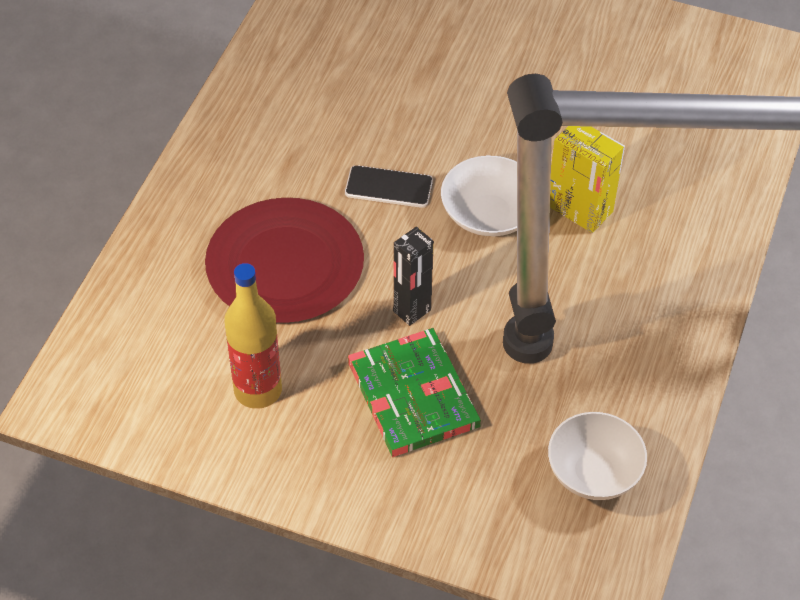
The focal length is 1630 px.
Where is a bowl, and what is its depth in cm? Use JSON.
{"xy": [597, 455], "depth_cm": 248.5}
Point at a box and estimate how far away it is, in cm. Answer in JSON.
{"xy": [413, 392], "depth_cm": 252.9}
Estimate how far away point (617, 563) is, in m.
2.381
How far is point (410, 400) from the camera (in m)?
2.520
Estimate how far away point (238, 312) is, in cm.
236.8
